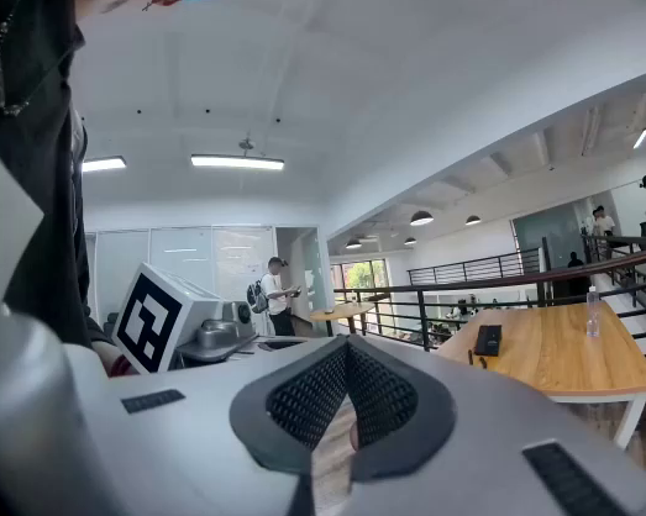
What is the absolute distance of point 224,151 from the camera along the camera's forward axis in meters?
2.971

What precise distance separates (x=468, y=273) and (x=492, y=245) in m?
1.358

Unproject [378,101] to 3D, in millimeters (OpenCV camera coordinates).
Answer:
(766, -2364, 2207)

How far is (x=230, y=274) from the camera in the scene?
122.37 inches

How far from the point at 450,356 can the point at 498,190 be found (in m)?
7.026

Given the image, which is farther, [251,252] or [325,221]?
[325,221]

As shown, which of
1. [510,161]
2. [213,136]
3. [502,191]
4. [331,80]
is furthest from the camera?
[502,191]

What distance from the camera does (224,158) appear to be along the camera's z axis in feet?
6.744

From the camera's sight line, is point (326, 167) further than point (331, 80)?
Yes

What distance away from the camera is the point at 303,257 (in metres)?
4.488

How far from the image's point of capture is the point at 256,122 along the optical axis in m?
2.504

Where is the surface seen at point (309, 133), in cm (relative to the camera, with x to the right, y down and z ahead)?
(-28.6, -213.0, 286.6)

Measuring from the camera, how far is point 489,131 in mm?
1023

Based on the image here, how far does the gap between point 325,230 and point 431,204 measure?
15.385 ft

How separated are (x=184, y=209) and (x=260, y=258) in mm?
1626

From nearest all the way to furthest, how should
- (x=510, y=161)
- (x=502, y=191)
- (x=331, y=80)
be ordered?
(x=331, y=80)
(x=510, y=161)
(x=502, y=191)

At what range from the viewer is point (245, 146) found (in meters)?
1.912

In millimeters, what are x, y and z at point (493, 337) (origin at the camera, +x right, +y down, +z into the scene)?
(818, 409, 654)

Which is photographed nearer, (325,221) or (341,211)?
(341,211)

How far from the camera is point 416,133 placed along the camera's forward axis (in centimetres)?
177.1

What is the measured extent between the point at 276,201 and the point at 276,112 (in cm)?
161.7

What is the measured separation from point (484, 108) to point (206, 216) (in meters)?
4.104

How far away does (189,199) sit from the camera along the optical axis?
2976mm
